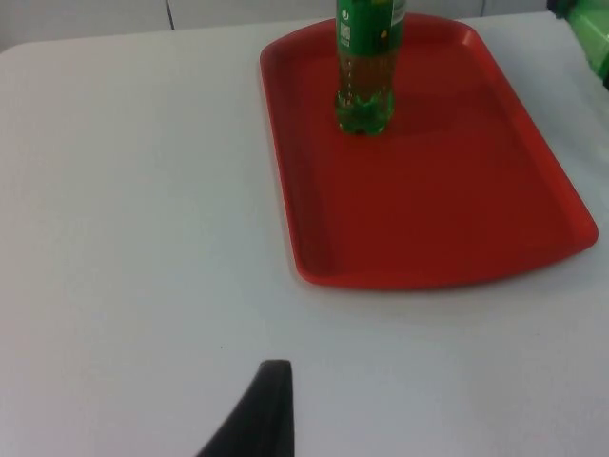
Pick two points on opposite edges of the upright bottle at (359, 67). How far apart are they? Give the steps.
Actual span ≈ 5.1 cm
Opposite edges: (339, 67), (395, 67)
Span in pixels = 395 − 339 = 56 px
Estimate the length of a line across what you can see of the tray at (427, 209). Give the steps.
Actual span ≈ 25.8 cm
Opposite edges: (280, 175), (536, 126)
Span in pixels = √((536 − 280)² + (175 − 126)²) = 261 px
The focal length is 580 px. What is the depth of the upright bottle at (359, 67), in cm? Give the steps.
Depth = focal length × actual span ÷ span in pixels = 580 × 5.1 ÷ 56 = 52.8 cm
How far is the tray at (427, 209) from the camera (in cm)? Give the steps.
Depth = focal length × actual span ÷ span in pixels = 580 × 25.8 ÷ 261 = 57.3 cm
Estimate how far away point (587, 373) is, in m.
0.422
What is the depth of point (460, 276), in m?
0.464
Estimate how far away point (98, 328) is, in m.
0.453
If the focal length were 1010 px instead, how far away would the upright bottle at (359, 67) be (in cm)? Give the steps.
Depth = focal length × actual span ÷ span in pixels = 1010 × 5.1 ÷ 56 = 92.0 cm
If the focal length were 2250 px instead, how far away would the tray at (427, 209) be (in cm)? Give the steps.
Depth = focal length × actual span ÷ span in pixels = 2250 × 25.8 ÷ 261 = 222.4 cm
